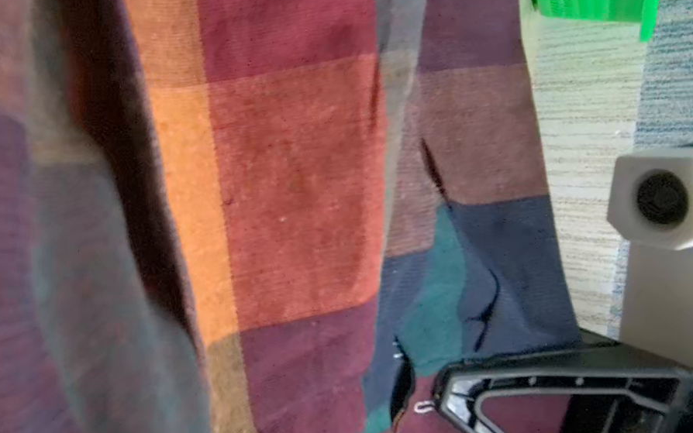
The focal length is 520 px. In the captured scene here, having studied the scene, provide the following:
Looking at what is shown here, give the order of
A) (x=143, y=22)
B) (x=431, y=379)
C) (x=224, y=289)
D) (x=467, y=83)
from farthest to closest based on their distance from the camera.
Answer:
(x=467, y=83) > (x=431, y=379) > (x=224, y=289) > (x=143, y=22)

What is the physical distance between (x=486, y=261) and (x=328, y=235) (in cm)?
10.3

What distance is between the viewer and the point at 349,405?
0.492 feet

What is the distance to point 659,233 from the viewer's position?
239 millimetres

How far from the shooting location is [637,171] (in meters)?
0.243

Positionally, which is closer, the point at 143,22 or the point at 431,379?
the point at 143,22

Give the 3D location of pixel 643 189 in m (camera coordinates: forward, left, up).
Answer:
(0.242, -0.104, 0.008)

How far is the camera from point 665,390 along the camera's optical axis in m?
0.222

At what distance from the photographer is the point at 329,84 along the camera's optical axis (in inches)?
5.18

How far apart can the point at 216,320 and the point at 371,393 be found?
7.7 centimetres

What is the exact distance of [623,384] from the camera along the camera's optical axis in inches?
8.66

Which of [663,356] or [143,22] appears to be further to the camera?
[663,356]

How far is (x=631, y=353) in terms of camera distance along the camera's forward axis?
0.761ft

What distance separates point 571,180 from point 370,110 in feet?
2.161

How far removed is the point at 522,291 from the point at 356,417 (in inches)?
3.75

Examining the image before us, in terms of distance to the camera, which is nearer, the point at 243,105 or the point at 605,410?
the point at 243,105

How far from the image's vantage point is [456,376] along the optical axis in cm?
20.0

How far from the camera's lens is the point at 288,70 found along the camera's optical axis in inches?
4.88

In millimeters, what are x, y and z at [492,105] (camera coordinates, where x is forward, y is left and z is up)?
(226, -50, 38)

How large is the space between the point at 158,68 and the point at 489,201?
0.510 ft

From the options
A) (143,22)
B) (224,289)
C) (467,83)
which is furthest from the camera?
(467,83)

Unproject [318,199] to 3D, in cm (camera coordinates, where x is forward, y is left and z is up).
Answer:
(13.2, 0.8, 0.4)
